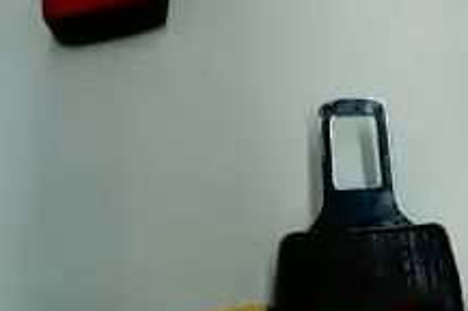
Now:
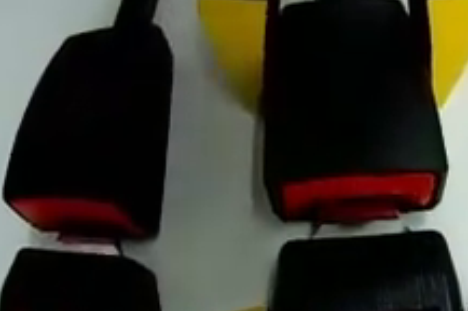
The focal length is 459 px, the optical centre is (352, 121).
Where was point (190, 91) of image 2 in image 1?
out of view
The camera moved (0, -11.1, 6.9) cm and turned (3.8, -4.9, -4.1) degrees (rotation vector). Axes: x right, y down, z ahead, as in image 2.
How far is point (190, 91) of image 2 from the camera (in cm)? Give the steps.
Same point in image 1: out of view, so can't triangulate
Estimated depth ≈ 16.6 cm
